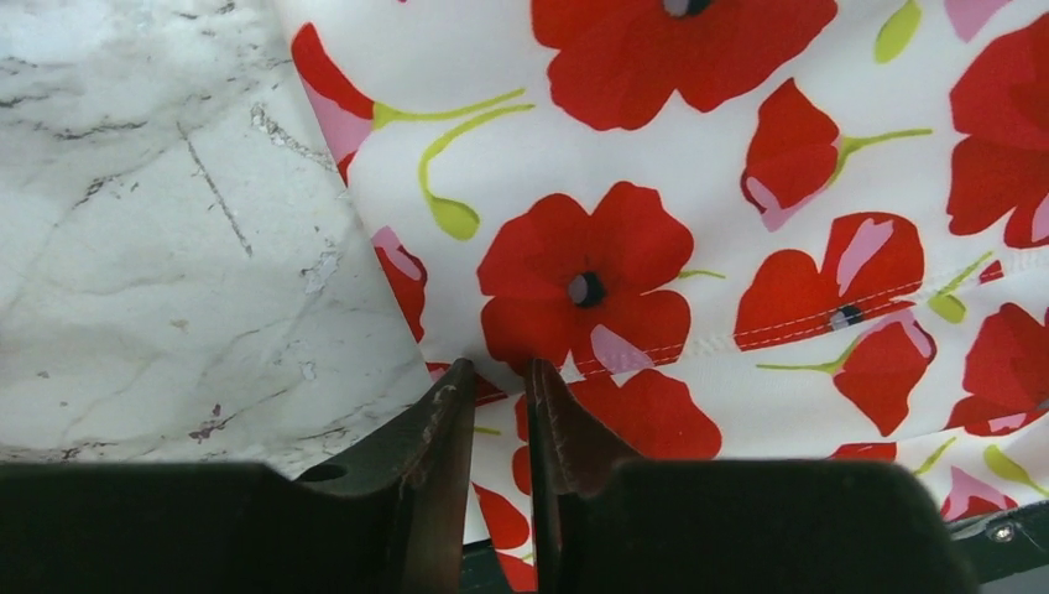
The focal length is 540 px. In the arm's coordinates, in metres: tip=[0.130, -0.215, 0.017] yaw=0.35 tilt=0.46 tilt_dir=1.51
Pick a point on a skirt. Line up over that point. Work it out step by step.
Skirt: pixel (692, 161)
Going straight down, the gripper lands at: (502, 369)
Offset right in the image ≈ 0.046 m
Offset up in the image ≈ 0.058 m
Image right, in the arm's axes = (cos(yaw), sin(yaw)) = (cos(0.35), sin(0.35)) = (0.939, 0.343)
Image up, in the arm's axes = (-sin(yaw), cos(yaw)) = (-0.343, 0.939)
Move = offset right × image right + offset up × image up = 0.046 × (0.939, 0.343) + 0.058 × (-0.343, 0.939) = (0.023, 0.070) m
Target = tip + move = (0.130, -0.215) + (0.023, 0.070) = (0.153, -0.145) m
Distance to move = √(0.023² + 0.070²) = 0.074 m
Lined up to begin with (within 0.02 m)? 0.074 ≥ 0.02, so no
